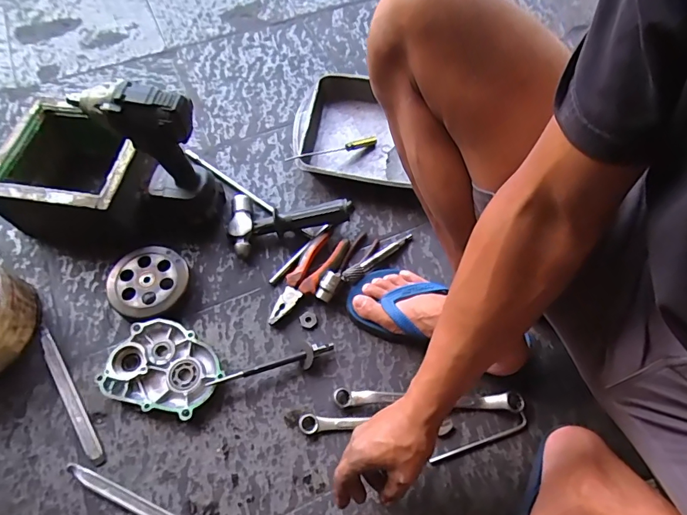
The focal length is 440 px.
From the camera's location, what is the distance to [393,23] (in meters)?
0.38

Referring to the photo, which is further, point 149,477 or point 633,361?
point 149,477

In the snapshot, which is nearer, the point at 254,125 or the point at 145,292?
the point at 145,292

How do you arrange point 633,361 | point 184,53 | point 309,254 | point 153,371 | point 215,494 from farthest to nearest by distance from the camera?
point 184,53
point 309,254
point 153,371
point 215,494
point 633,361

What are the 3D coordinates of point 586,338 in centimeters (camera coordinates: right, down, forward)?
(24.0, 8.0, 43.1)

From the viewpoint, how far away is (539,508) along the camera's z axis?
48.3 centimetres

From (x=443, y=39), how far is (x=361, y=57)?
0.58 meters

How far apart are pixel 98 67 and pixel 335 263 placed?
0.67m

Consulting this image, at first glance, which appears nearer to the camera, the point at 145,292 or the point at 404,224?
the point at 145,292

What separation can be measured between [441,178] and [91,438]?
535 mm

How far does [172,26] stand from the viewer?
0.94m

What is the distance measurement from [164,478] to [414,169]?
18.91 inches

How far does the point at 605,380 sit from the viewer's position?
0.42 metres

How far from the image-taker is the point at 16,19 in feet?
3.15

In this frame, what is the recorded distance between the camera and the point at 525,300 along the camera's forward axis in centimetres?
37.7

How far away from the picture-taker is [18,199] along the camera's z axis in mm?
614

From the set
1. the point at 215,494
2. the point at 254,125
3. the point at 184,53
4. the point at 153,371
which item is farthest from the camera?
the point at 184,53

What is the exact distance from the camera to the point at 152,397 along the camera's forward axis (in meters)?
0.57

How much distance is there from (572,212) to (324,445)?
41.6cm

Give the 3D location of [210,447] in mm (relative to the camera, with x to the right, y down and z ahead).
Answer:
(-171, 245, 562)

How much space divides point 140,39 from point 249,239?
0.57 m

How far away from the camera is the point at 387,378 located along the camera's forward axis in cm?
61.1

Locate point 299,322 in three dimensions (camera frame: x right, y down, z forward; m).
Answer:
(-0.064, 0.095, 0.642)
